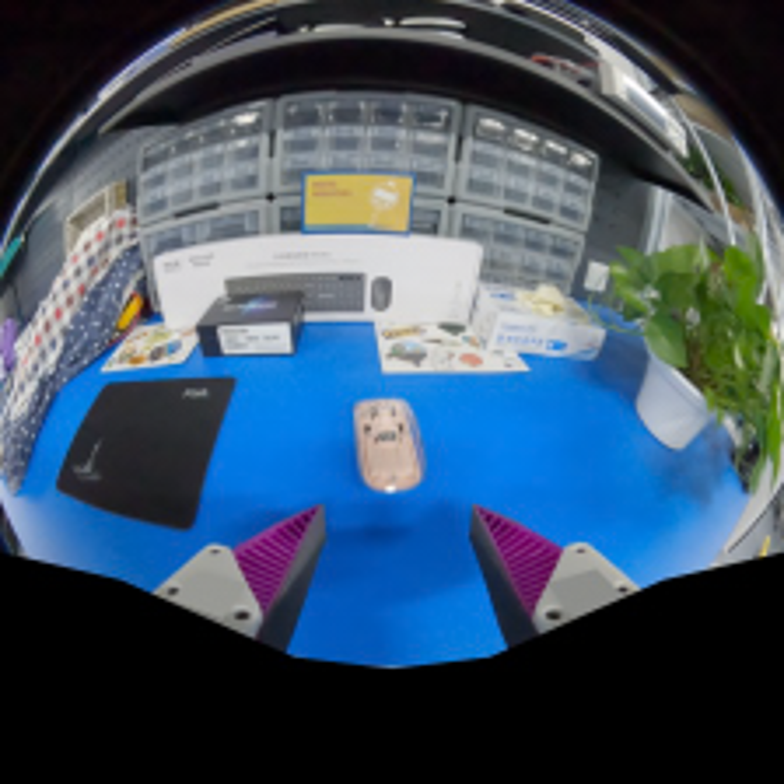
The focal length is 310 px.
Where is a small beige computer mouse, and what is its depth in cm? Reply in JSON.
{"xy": [390, 442], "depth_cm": 27.2}
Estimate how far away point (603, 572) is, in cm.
6.9
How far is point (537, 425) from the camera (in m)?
0.33
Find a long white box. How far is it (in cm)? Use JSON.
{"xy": [316, 288], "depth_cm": 43.2}
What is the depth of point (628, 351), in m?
0.52
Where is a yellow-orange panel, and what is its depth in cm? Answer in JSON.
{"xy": [355, 204], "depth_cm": 35.8}
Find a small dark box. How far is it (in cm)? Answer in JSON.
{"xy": [253, 330], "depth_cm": 36.6}
